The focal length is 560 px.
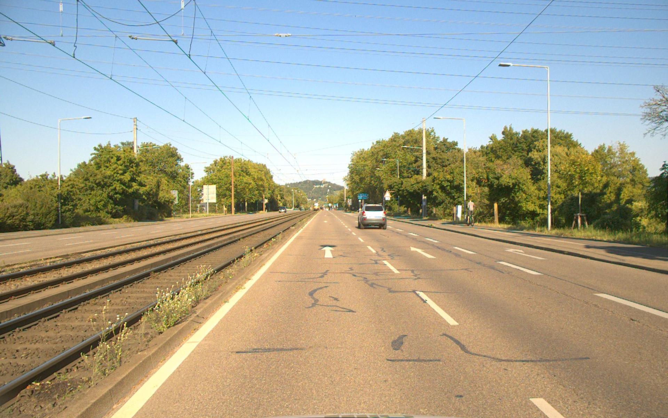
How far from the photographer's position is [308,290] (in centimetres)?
1015

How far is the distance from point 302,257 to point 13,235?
2618cm

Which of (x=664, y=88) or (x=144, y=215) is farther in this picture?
(x=144, y=215)

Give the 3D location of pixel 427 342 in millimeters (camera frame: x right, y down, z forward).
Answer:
(996, 1484, 6390)

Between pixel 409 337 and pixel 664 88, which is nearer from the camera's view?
pixel 409 337

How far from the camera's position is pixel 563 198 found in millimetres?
35425

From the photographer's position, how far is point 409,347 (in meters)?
6.13

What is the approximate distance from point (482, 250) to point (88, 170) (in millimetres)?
48240

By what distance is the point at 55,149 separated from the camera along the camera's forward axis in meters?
44.7

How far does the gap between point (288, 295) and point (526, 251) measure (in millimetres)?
11916

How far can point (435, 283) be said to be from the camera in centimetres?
1112

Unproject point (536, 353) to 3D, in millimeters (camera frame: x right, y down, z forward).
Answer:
(2060, 1473, 5870)

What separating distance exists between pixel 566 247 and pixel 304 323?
15.0m

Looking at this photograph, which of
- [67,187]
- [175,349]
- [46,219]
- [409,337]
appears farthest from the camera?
[67,187]

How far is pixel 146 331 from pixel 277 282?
4559 millimetres

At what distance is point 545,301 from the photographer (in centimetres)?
919

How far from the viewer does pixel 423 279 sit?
38.5 feet

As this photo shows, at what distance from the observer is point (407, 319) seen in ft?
24.8

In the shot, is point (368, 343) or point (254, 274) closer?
point (368, 343)

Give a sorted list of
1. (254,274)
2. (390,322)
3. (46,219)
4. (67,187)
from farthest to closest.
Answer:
(67,187) > (46,219) > (254,274) > (390,322)

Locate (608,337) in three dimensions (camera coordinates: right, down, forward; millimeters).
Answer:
(3189, 1487, 6653)

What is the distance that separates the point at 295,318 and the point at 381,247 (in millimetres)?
12806

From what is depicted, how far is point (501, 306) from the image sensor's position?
8853 mm
